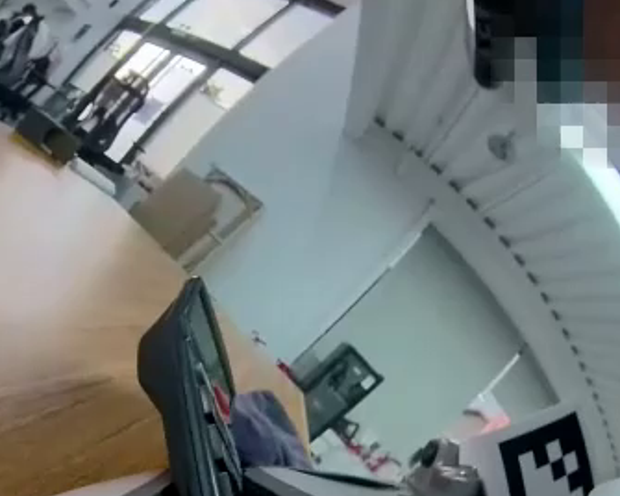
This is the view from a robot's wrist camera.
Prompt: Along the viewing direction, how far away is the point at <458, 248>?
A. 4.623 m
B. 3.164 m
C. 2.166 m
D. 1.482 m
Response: B

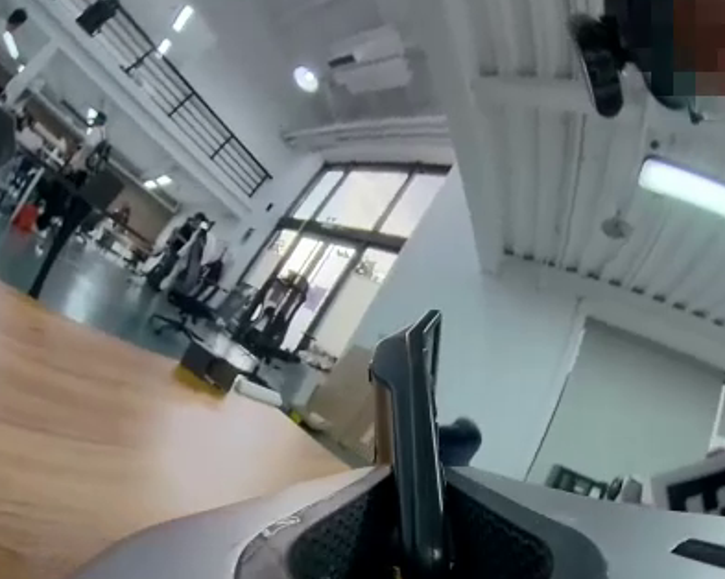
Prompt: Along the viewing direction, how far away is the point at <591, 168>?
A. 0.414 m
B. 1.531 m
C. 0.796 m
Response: B

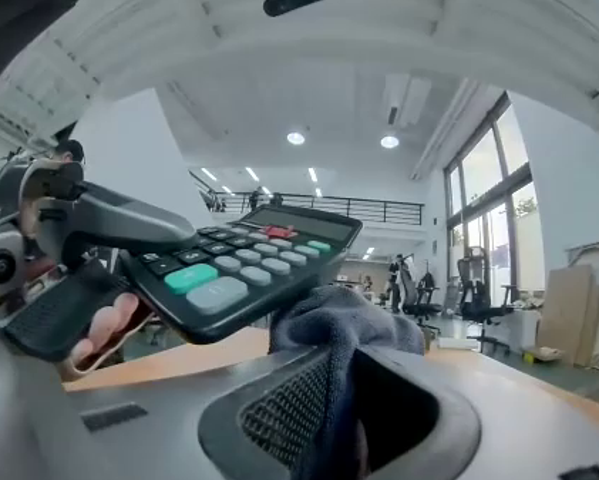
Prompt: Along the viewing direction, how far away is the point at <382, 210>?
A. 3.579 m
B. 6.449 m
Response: B

